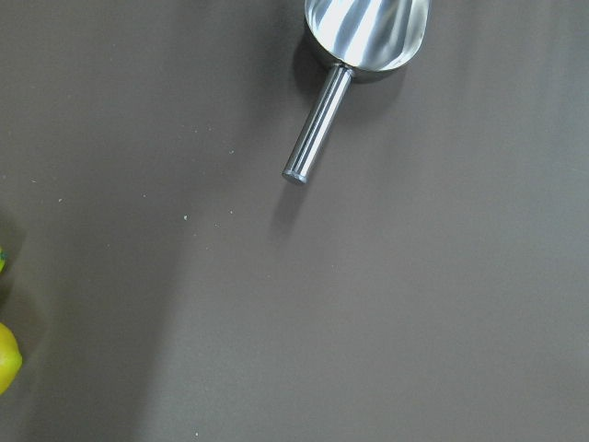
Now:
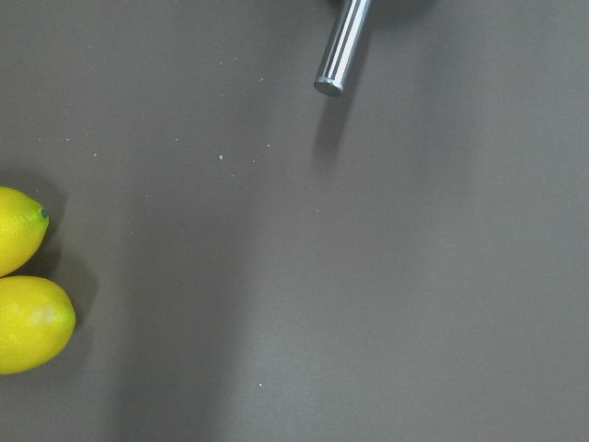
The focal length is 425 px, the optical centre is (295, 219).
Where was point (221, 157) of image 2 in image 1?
[185, 217]
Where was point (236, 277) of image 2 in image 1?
[186, 330]
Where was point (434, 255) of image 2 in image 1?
[366, 326]
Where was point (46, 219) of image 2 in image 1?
[3, 261]
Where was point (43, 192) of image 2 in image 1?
[1, 230]
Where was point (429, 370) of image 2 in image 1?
[350, 427]
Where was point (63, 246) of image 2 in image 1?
[15, 284]
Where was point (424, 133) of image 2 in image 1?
[369, 219]
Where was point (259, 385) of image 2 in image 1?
[195, 433]
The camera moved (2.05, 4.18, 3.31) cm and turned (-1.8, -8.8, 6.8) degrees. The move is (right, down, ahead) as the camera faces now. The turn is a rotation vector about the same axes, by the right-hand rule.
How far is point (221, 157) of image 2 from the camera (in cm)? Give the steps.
In image 1: (185, 217)
Lens distortion: small
Without the rotation = (185, 217) rotated by (1.8, 8.8, -6.8) degrees = (252, 213)
Parallax in y = 213 − 157 = 56 px
Pixels from centre = 213 − 219 = -6 px
Depth = (focal length × move down − pixels from centre × move ahead) ÷ parallax = (425 × 4.18 − (-6) × 3.31) ÷ 56 = (1776.5 − (-19.86)) ÷ 56 = 1796.36 ÷ 56 = 32.1 cm
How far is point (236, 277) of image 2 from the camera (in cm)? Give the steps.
In image 1: (186, 330)
Lens distortion: small
Without the rotation = (186, 330) rotated by (1.8, 8.8, -6.8) degrees = (266, 321)
Parallax in y = 321 − 277 = 44 px
Pixels from centre = 321 − 219 = 102 px
Depth = (focal length × move down − pixels from centre × move ahead) ÷ parallax = (425 × 4.18 − 102 × 3.31) ÷ 44 = (1776.5 − 337.62) ÷ 44 = 1438.88 ÷ 44 = 32.7 cm
